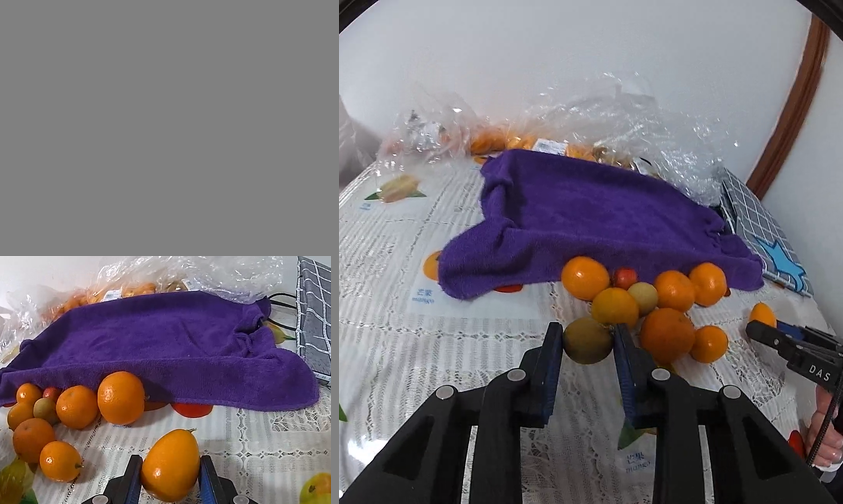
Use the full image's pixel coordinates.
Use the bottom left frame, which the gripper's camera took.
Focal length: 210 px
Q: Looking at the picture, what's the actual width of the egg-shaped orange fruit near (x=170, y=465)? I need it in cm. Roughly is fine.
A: 3 cm
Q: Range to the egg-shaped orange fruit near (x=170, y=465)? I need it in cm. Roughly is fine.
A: 10 cm
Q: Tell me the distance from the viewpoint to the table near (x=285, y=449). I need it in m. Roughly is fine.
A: 0.13 m
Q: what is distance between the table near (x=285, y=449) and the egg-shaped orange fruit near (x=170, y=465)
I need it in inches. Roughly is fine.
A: 4 in
